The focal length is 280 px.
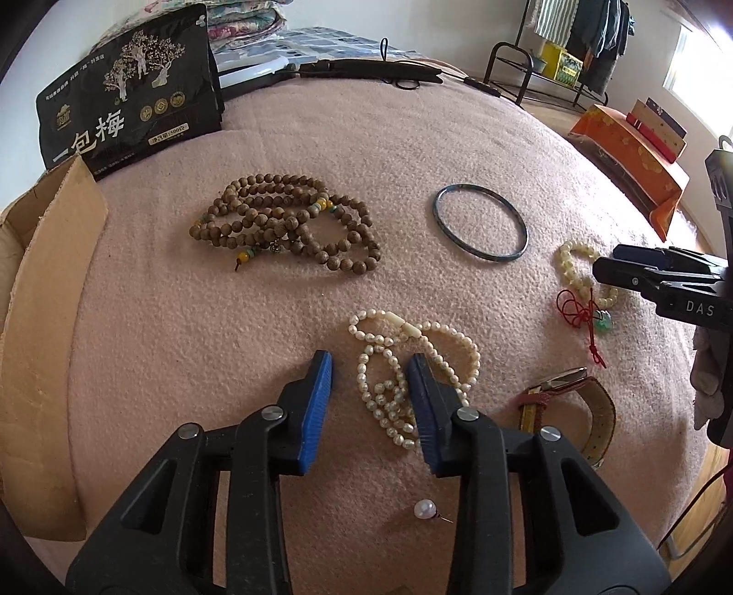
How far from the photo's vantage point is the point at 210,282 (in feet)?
0.44

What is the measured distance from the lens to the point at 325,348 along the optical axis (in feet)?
0.40

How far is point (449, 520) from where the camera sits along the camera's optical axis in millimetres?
84

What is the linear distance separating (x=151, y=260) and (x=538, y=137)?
0.42 meters

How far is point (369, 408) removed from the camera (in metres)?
0.11

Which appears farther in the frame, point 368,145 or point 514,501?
point 368,145

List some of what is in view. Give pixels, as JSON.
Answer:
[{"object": "pearl strand", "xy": [403, 371]}]

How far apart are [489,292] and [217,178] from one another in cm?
20.2

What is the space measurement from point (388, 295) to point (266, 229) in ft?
0.23

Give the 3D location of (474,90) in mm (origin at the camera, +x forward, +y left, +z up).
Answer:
(356, -175, 326)

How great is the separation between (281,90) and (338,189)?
0.24m

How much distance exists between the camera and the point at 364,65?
0.31 metres

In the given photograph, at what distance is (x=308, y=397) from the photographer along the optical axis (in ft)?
0.28

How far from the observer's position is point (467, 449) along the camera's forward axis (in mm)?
64

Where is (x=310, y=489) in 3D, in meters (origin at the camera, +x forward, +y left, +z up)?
(0.089, 0.023, -0.079)

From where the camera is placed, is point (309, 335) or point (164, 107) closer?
point (309, 335)

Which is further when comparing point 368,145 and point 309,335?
point 368,145

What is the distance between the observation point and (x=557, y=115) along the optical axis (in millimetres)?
1402
